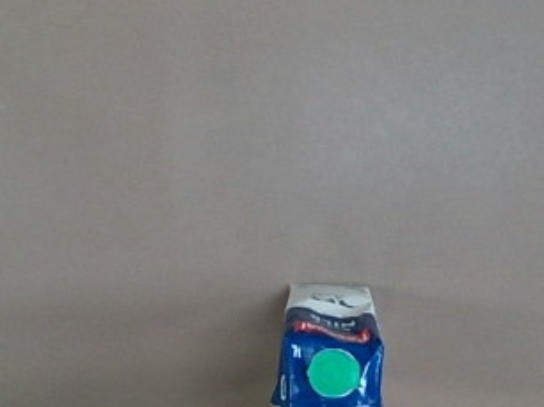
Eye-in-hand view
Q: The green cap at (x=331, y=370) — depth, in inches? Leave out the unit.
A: 17.9
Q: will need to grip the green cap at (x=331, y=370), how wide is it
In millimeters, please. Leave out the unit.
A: 34
